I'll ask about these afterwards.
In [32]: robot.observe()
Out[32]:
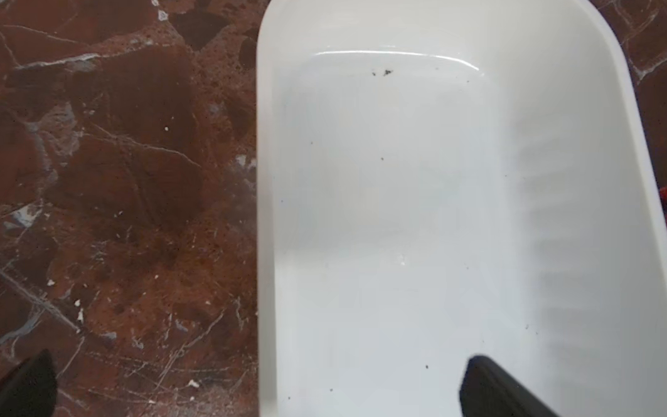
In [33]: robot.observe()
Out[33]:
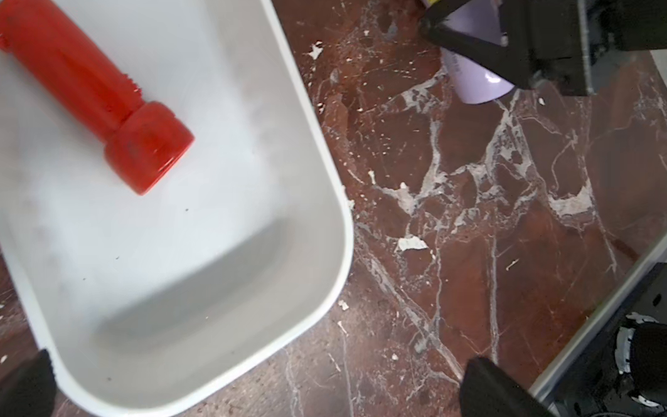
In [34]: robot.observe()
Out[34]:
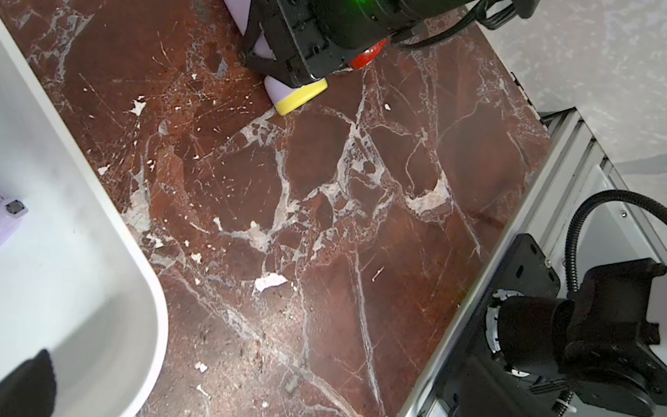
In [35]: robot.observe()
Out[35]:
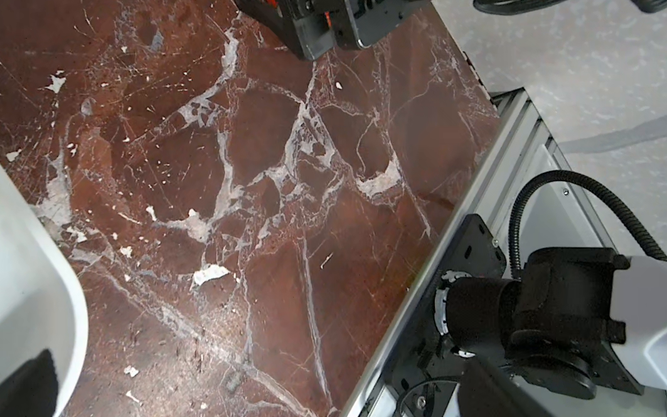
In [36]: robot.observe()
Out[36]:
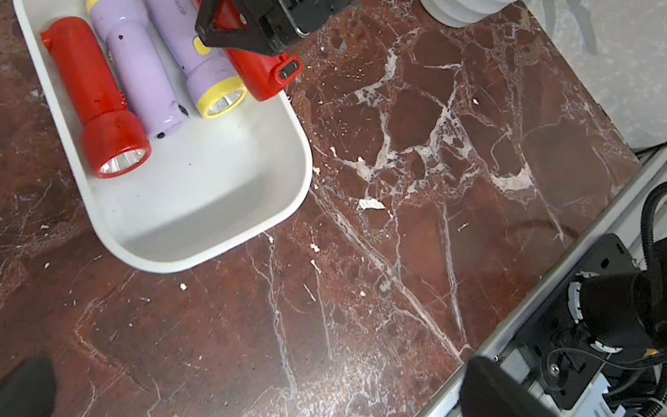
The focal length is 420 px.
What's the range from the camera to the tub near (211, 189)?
approximately 34.4 centimetres

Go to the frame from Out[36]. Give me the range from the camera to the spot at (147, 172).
approximately 32.1 centimetres

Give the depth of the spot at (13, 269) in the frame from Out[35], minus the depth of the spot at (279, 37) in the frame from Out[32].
4.9 centimetres

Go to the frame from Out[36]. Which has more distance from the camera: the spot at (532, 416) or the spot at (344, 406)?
the spot at (344, 406)

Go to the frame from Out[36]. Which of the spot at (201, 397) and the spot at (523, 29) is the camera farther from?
the spot at (523, 29)

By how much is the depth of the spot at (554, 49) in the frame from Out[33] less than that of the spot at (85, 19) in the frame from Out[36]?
11.6 centimetres

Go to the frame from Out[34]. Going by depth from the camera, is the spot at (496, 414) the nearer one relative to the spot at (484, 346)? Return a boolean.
true

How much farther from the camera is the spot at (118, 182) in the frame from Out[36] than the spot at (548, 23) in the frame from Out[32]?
8.9 centimetres

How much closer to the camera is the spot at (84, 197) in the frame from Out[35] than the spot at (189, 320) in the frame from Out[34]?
4.9 centimetres

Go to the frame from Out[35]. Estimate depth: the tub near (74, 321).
approximately 18.5 centimetres

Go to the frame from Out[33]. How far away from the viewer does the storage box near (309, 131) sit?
approximately 24.0 centimetres

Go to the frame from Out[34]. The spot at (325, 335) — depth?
approximately 35.6 centimetres

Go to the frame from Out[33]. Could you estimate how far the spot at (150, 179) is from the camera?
approximately 21.4 centimetres

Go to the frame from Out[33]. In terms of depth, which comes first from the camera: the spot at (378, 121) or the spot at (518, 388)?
the spot at (518, 388)

